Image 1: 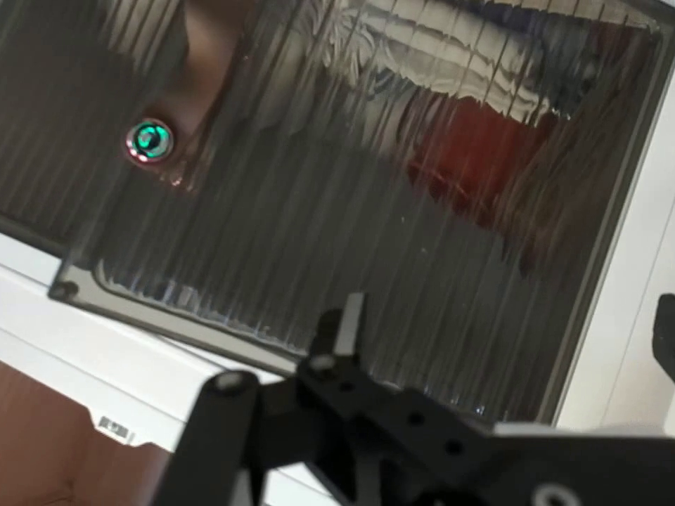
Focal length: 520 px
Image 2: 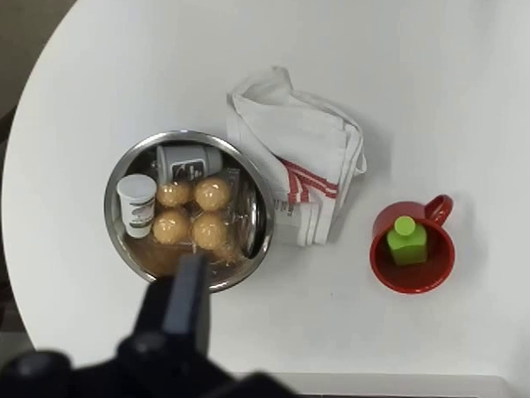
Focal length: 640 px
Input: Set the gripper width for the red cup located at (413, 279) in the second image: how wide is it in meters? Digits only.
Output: 0.093
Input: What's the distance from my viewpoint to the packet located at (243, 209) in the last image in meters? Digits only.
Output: 0.743
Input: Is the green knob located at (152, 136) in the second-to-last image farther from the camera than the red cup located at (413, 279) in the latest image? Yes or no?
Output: No.
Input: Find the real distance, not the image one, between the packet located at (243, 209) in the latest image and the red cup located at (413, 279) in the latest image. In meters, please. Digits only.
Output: 0.213
